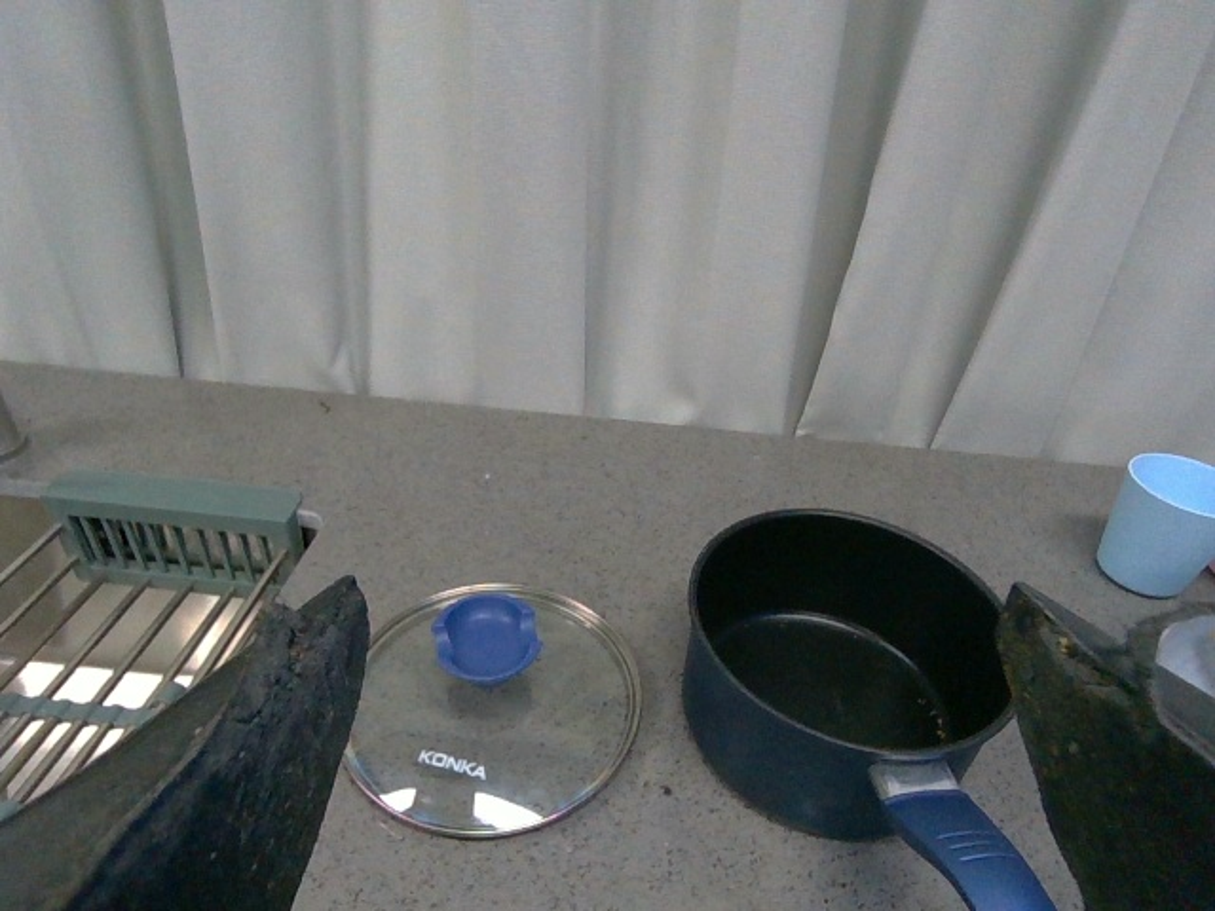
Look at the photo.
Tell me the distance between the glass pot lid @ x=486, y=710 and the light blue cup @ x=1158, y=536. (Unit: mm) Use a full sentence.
The estimated distance from the light blue cup @ x=1158, y=536 to the glass pot lid @ x=486, y=710 is 468 millimetres.

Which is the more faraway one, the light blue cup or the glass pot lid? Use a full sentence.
Between the glass pot lid and the light blue cup, the one that lies farther from the camera is the light blue cup.

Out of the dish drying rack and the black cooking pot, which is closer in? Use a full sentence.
Looking at the dish drying rack and the black cooking pot, what sits nearer the lens is the black cooking pot.

